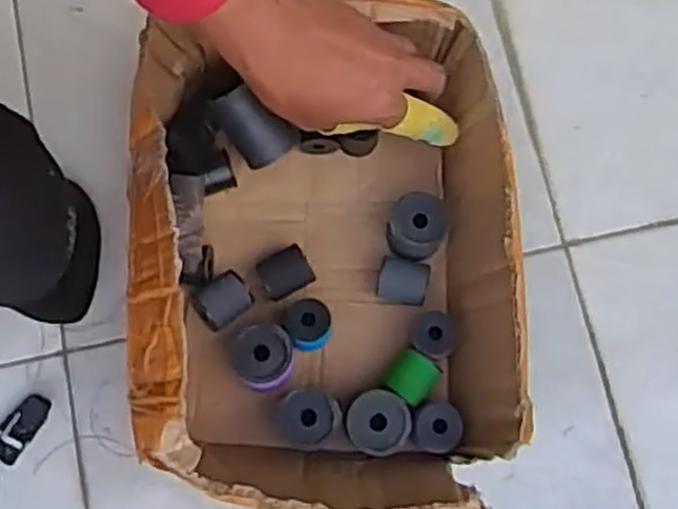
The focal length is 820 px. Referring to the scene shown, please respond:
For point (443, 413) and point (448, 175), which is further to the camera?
point (448, 175)

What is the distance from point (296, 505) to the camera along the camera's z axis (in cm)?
50.9

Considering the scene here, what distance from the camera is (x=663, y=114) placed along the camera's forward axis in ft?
2.254

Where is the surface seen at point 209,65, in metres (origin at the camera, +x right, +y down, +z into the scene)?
(-0.102, -0.149, 0.648)

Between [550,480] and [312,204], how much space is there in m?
0.278

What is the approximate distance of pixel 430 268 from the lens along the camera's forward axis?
0.624 m

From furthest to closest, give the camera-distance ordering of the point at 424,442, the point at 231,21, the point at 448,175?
the point at 448,175, the point at 424,442, the point at 231,21

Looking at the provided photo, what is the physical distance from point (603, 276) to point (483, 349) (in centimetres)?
14.5

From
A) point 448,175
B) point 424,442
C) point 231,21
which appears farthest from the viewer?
point 448,175

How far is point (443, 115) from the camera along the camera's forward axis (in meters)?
0.592

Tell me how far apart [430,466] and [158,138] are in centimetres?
29.1

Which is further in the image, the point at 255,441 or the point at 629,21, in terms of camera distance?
the point at 629,21

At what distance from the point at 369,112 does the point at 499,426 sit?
223 mm

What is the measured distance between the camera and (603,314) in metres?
0.648

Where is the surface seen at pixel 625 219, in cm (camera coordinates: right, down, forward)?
(23.3, -2.9, 66.3)

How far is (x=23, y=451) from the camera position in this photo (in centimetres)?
61.1

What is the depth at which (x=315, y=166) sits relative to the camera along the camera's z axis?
26.05 inches

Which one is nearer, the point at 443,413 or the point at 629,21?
the point at 443,413

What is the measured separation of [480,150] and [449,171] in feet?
0.107

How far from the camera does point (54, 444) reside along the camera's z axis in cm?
61.2

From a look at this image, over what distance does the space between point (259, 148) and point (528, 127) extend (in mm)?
229

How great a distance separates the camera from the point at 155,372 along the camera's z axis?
506 millimetres

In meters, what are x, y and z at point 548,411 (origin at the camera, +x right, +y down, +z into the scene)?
(0.160, 0.121, 0.628)
